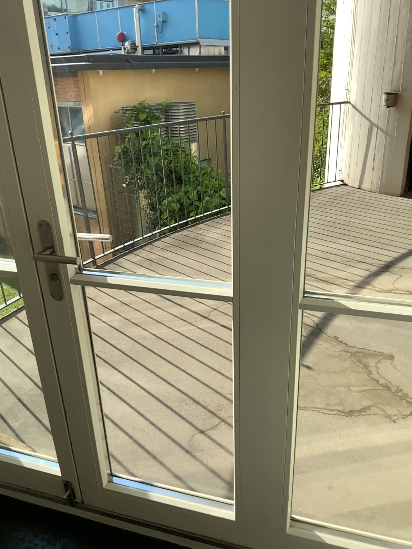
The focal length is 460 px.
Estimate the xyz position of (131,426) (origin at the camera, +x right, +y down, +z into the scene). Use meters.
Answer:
(-0.34, 0.69, 2.04)

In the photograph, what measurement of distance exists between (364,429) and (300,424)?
0.91 ft

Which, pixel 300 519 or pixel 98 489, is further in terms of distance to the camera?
pixel 98 489

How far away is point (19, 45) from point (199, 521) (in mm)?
1446

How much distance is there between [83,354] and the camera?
1.36 m

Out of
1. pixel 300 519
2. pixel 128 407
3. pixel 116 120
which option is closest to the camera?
pixel 300 519

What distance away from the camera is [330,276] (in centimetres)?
238

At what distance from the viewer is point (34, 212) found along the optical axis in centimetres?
119

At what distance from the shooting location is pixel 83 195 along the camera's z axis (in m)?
2.70

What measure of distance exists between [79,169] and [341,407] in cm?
191

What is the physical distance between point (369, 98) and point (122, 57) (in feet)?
5.44

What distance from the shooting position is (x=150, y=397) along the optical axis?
7.29 feet

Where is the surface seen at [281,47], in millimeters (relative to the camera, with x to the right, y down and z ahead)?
(142, -433, 874)

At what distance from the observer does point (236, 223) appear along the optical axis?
3.36ft

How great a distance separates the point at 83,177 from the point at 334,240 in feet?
4.90

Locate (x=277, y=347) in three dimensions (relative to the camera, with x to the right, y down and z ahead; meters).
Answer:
(0.17, 0.19, 1.14)

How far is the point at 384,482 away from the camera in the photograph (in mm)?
1737

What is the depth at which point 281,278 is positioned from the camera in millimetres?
1060

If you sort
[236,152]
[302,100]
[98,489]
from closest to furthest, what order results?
[302,100] < [236,152] < [98,489]

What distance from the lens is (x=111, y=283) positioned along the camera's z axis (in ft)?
4.05

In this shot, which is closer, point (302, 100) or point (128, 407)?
point (302, 100)

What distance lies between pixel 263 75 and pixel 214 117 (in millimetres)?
3355

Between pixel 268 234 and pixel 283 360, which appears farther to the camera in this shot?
pixel 283 360
